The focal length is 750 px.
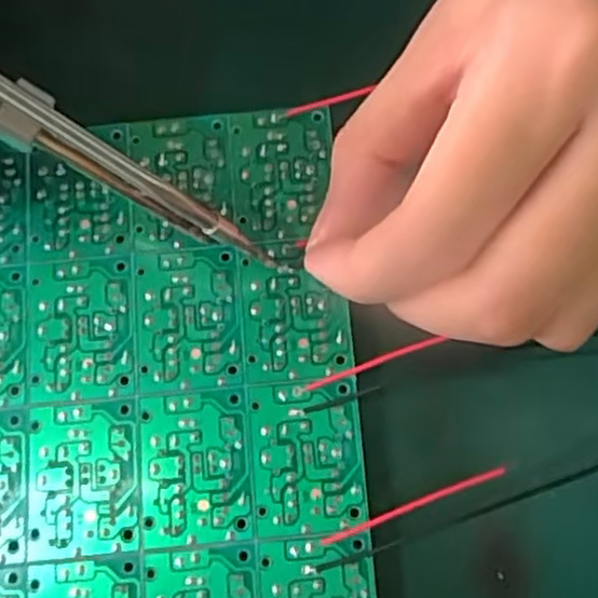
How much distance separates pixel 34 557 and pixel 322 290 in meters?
0.089

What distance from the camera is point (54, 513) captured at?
0.172m

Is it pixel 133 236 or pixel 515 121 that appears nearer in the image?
pixel 515 121

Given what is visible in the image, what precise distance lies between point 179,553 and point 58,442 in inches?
1.50

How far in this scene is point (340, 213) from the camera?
16.7 cm

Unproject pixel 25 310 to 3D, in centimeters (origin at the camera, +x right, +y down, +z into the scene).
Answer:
(-6.6, 0.3, 18.4)

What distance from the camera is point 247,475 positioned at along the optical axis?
17.1cm

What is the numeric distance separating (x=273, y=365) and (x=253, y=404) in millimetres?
10

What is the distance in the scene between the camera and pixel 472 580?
0.175 meters

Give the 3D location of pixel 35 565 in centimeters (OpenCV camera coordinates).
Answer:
(-5.9, 6.0, 17.0)

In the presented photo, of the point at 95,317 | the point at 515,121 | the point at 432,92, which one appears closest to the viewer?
the point at 515,121

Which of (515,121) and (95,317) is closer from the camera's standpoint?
(515,121)

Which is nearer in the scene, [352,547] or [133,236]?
[352,547]

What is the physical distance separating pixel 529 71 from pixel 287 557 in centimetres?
11.3

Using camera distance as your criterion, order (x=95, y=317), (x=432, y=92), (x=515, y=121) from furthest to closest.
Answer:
(x=95, y=317) > (x=432, y=92) > (x=515, y=121)

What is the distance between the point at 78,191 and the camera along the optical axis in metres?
0.191

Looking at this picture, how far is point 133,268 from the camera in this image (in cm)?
18.5

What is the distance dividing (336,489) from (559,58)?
102 mm

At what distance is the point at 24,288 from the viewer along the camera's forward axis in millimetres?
185

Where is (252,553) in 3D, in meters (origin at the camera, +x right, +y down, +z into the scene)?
(-0.010, 0.057, 0.167)

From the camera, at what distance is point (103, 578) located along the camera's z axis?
0.551 ft

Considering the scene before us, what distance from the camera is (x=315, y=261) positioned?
0.168 m

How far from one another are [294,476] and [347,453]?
13 mm
